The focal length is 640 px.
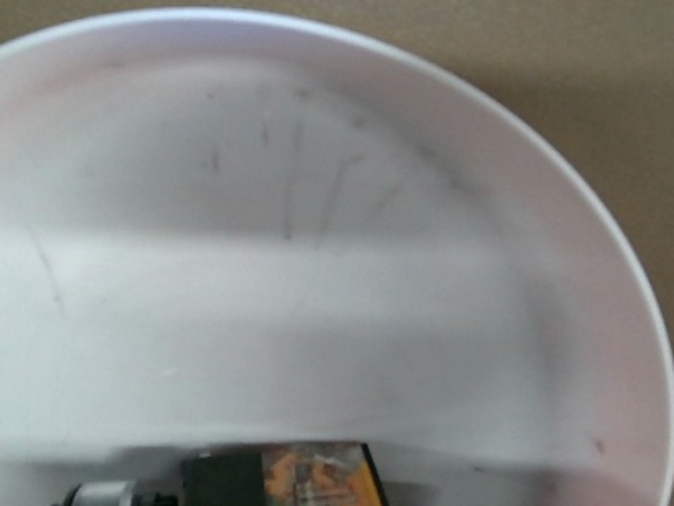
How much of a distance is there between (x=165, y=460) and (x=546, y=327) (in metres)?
0.092

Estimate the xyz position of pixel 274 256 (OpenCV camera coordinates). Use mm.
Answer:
(-13, 1, 133)

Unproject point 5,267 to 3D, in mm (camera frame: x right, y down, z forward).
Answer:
(-70, 3, 132)

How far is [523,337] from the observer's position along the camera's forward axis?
0.137 metres

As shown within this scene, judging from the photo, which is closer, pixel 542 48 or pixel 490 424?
pixel 542 48

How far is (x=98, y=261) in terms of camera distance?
0.133 m

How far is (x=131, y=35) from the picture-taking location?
0.107 meters

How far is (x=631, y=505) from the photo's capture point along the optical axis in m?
0.140

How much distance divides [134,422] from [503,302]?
87 mm

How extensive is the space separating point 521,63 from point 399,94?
0.085 feet

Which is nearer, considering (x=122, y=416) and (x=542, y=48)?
(x=542, y=48)

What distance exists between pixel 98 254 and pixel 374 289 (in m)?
0.058

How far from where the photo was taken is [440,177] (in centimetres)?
12.6

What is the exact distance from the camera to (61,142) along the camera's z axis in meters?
0.122

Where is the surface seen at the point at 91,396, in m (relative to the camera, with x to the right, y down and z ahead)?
(-0.056, 0.033, 0.142)

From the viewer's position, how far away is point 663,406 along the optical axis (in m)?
0.131

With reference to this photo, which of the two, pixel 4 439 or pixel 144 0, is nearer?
pixel 144 0

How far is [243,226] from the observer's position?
13.1 centimetres

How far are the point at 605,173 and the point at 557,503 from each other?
7.7 cm

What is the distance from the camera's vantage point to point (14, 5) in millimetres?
121

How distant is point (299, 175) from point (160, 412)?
0.209ft
